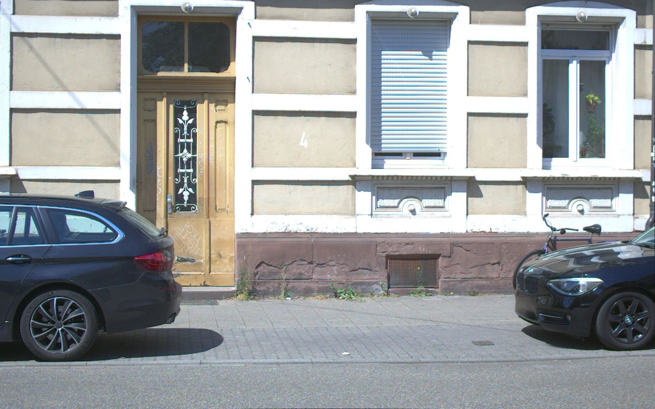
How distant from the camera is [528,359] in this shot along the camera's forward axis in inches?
432

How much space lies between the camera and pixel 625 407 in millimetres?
8185

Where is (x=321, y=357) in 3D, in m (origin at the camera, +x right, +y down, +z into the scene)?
(-0.04, 1.46, 10.89)

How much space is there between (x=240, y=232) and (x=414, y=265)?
7.77 feet

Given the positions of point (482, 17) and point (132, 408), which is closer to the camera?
point (132, 408)

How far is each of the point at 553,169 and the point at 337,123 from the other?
10.1 feet

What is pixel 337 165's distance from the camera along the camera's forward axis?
1554 centimetres

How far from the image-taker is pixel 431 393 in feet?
29.4

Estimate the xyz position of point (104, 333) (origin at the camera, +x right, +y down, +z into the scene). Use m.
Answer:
(-1.97, 1.18, 10.44)

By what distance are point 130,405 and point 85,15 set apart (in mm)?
8112

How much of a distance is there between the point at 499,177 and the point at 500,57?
1.61 m

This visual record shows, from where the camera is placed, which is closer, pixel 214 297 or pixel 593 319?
pixel 593 319

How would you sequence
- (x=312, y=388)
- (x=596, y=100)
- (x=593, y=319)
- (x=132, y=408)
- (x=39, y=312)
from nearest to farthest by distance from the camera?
(x=132, y=408) < (x=312, y=388) < (x=39, y=312) < (x=593, y=319) < (x=596, y=100)

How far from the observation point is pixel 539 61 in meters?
15.8

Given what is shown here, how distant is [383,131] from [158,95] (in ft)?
10.0

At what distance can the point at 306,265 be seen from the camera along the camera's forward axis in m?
15.4

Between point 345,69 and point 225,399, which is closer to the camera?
point 225,399

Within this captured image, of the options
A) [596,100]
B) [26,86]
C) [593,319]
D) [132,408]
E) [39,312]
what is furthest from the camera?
[596,100]

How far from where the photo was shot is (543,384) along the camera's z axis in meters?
9.42

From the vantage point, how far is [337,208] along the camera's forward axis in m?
15.6

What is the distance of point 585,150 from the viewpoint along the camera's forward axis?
16.2 meters

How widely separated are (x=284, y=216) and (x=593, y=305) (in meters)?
5.40

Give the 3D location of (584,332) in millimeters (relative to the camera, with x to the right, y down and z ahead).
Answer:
(2476, 1259, 11168)
